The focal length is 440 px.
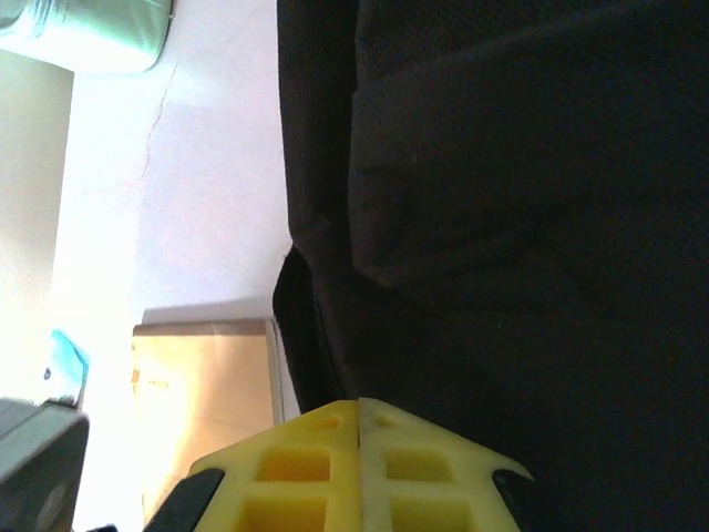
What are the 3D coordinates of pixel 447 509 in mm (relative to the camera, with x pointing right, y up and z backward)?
(13, -34, -59)

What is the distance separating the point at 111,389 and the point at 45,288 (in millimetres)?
224

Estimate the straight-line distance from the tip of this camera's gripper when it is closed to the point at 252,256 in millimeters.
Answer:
212

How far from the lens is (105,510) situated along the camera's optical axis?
1.389 ft

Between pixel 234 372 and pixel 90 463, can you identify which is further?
pixel 90 463

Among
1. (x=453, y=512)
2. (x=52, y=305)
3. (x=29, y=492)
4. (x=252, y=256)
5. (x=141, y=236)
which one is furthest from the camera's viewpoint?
(x=52, y=305)

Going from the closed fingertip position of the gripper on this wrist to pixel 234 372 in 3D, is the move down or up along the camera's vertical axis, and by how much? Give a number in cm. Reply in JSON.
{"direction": "down", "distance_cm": 4.1}

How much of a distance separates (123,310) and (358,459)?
1.302ft

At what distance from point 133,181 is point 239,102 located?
0.15 metres

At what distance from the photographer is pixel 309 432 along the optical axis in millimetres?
75

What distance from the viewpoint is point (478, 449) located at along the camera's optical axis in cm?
6.9

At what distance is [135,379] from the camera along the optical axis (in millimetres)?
384

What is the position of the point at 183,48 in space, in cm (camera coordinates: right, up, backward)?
(-13.3, 17.2, -34.2)

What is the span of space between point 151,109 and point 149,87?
21 mm

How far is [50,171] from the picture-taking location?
20.25 inches

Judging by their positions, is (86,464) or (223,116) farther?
(86,464)

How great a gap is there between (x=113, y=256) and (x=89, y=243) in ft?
0.19

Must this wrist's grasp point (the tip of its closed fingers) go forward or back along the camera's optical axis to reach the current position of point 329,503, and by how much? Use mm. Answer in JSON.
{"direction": "back", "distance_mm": 37}

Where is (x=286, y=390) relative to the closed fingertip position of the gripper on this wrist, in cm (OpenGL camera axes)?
(-4.2, -4.5, -17.7)

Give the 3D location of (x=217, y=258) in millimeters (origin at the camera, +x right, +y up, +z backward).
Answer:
(-96, 4, -314)

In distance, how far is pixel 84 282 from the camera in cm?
45.3

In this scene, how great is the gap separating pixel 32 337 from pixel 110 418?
230 mm

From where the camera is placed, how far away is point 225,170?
30.9 cm

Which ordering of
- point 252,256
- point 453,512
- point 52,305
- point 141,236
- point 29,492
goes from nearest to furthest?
point 453,512
point 29,492
point 252,256
point 141,236
point 52,305

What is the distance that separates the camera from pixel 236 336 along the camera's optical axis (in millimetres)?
295

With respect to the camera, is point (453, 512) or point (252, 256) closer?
point (453, 512)

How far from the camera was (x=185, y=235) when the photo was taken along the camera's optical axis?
0.34m
